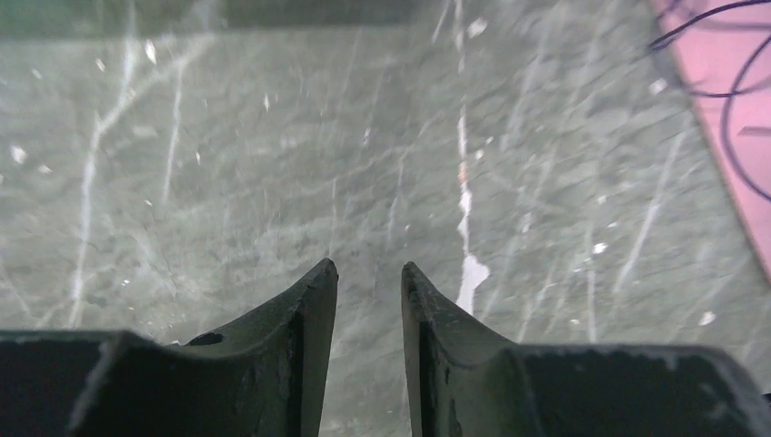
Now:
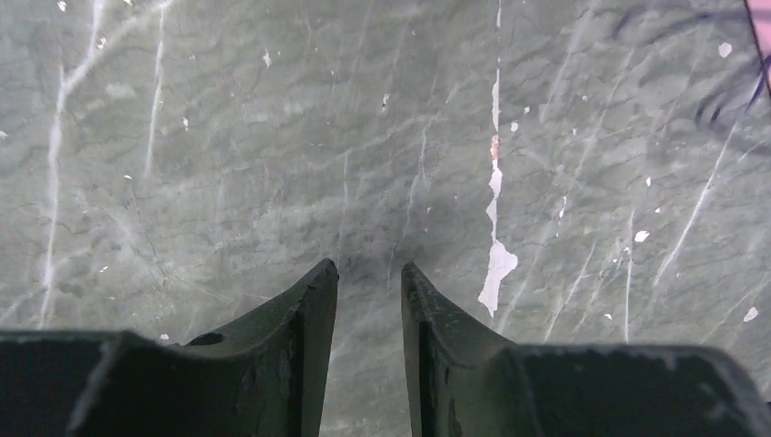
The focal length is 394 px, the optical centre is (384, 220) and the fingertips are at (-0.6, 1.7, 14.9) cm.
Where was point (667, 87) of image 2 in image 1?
[611, 119]
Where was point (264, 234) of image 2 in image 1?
[263, 250]
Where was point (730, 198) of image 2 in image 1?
[676, 212]
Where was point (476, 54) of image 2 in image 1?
[443, 95]
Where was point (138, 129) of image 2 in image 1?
[158, 163]
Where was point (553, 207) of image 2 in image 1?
[518, 223]
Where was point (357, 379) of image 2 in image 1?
[348, 381]
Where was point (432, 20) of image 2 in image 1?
[404, 68]
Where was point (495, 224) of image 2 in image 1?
[466, 239]
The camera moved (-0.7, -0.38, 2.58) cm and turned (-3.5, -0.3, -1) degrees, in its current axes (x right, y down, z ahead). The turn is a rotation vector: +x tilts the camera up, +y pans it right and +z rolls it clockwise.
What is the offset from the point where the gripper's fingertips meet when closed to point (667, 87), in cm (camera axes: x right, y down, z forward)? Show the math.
In image 1: (611, 119)
Lens distortion: small
Corrected for the turn = (611, 119) rotated by (3.5, 0.3, 1) degrees = (620, 97)
Disparity in x = 620 - 667 = -47 px
Pixels from centre = 620 - 384 = 236 px
Depth = (focal length * move right - pixels from centre * move ahead) / disparity = (394 * (-0.7) - 236 * 2.58) / (-47) = (-275.8 - 608.88) / (-47) = -884.68 / (-47) = 18.8 cm
Right of the camera ~ 13.7 cm
Down from the camera ~ -6.4 cm
From the fingertips = (right, down, depth) - fingertips = (13.7, -6.4, 18.8) - (-0.6, 1.7, 14.9) = (14.3, -8.1, 3.9) cm
Between the fingers? no
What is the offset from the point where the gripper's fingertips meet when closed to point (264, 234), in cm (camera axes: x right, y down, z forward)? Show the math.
In image 1: (263, 250)
Lens distortion: small
Corrected for the turn = (263, 250) rotated by (3.5, 0.3, 1) degrees = (265, 224)
Disparity in y = 224 - 234 = -10 px
Pixels from centre = 224 - 220 = 4 px
Depth = (focal length * move down - pixels from centre * move ahead) / disparity = (394 * (-0.38) - 4 * 2.58) / (-10) = (-149.72 - 10.32) / (-10) = -160.04 / (-10) = 16.0 cm
Right of the camera = (x - centre x) * depth / focal length = (264 - 384) * 16.0 / 394 = -4.9 cm
Down from the camera = (y - centre y) * depth / focal length = (234 - 220) * 16.0 / 394 = 0.6 cm
From the fingertips = (right, down, depth) - fingertips = (-4.9, 0.6, 16.0) - (-0.6, 1.7, 14.9) = (-4.3, -1.1, 1.1) cm
Between the fingers? no
